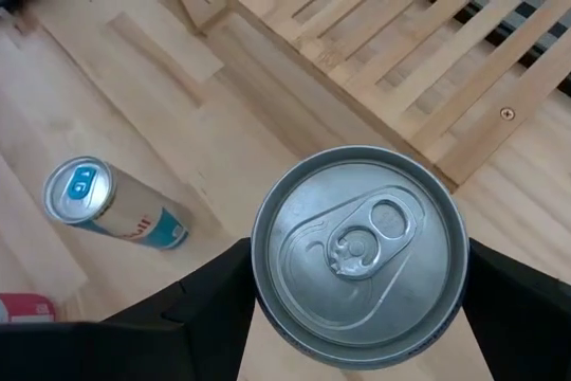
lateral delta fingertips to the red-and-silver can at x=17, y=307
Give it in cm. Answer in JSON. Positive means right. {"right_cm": -29.8}
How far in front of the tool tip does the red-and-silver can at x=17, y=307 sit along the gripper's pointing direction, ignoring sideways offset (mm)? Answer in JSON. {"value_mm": 159}
